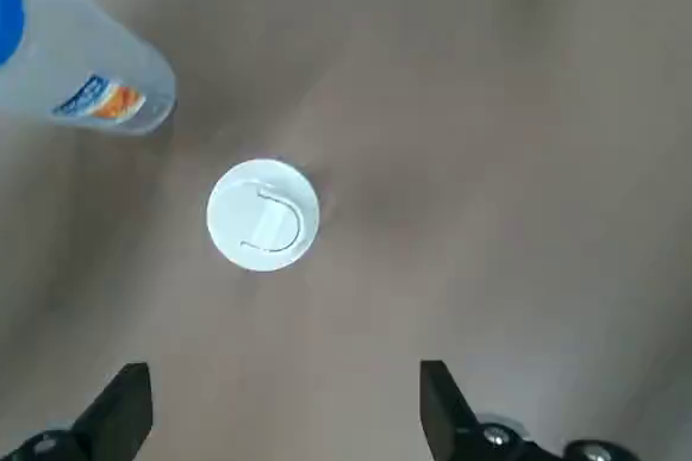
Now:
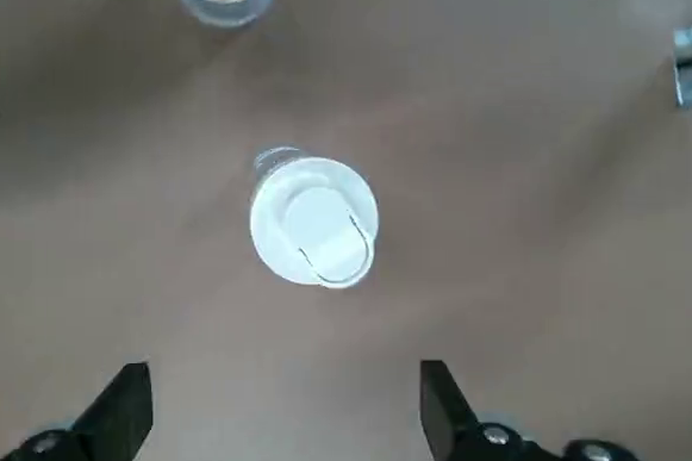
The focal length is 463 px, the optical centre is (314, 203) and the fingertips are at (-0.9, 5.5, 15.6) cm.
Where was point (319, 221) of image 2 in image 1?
[242, 212]
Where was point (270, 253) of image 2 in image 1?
[232, 253]
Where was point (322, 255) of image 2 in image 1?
[260, 237]
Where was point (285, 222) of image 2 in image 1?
[218, 227]
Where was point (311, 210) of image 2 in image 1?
[230, 207]
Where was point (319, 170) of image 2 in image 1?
[235, 178]
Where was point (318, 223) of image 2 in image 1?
[242, 214]
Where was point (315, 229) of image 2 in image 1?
[242, 220]
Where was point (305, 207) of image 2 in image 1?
[224, 209]
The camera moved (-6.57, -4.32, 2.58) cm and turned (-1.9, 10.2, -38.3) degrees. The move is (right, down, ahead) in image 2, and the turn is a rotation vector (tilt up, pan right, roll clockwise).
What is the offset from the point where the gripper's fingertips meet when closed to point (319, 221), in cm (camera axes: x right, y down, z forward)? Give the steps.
Match in image 1: (242, 212)
Lens distortion: small
Corrected for the turn = (242, 212) rotated by (1.9, -10.2, 38.3) degrees = (176, 122)
Shift in x = 176 - 319 = -143 px
Pixels from centre = 176 - 314 = -138 px
Depth = (focal length × move right - pixels from centre × move ahead) / shift = (463 × (-6.57) - (-138) × 2.58) / (-143) = (-3041.91 - (-356.04)) / (-143) = -2685.87 / (-143) = 18.8 cm
Right of the camera = (x - centre x) × depth / focal length = (319 - 314) × 18.8 / 463 = 0.2 cm
Down from the camera = (y - centre y) × depth / focal length = (221 - 203) × 18.8 / 463 = 0.7 cm
From the fingertips = (right, down, depth) - fingertips = (0.2, 0.7, 18.8) - (-0.9, 5.5, 15.6) = (1.1, -4.8, 3.2) cm
Between the fingers? no
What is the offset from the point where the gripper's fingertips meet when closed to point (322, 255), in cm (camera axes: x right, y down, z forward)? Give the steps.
Match in image 1: (260, 237)
Lens distortion: small
Corrected for the turn = (260, 237) rotated by (1.9, -10.2, 38.3) degrees = (175, 154)
Shift in x = 175 - 322 = -147 px
Pixels from centre = 175 - 314 = -139 px
Depth = (focal length × move right - pixels from centre × move ahead) / shift = (463 × (-6.57) - (-139) × 2.58) / (-147) = (-3041.91 - (-358.62)) / (-147) = -2683.29 / (-147) = 18.3 cm
Right of the camera = (x - centre x) × depth / focal length = (322 - 314) × 18.3 / 463 = 0.3 cm
Down from the camera = (y - centre y) × depth / focal length = (255 - 203) × 18.3 / 463 = 2.1 cm
From the fingertips = (right, down, depth) - fingertips = (0.3, 2.1, 18.3) - (-0.9, 5.5, 15.6) = (1.2, -3.4, 2.7) cm
Between the fingers? no
